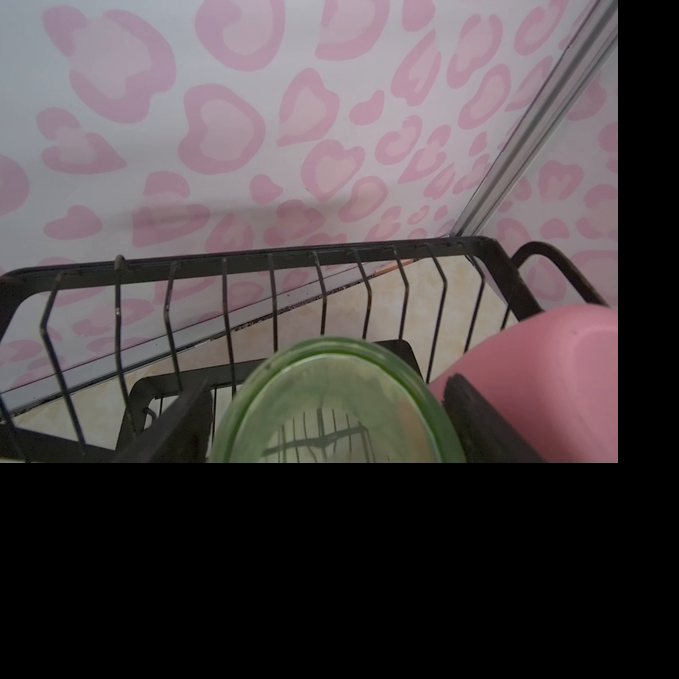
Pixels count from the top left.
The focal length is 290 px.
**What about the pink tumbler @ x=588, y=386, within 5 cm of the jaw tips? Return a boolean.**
False

